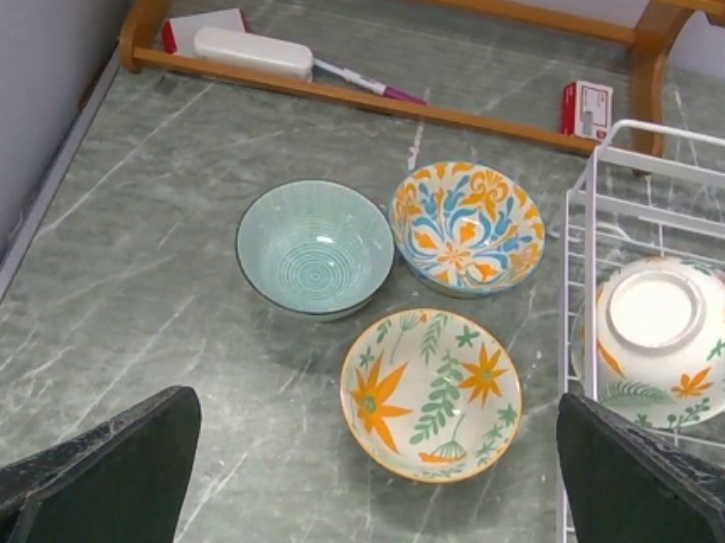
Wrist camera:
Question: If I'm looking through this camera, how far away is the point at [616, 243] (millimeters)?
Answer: 578 millimeters

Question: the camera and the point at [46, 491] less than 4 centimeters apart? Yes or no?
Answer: No

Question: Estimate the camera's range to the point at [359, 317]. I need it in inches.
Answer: 20.0 inches

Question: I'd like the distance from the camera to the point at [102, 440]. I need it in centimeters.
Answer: 10.7 centimeters

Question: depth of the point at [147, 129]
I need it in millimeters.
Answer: 582 millimeters

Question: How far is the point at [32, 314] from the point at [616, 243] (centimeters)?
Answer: 47.6 centimeters

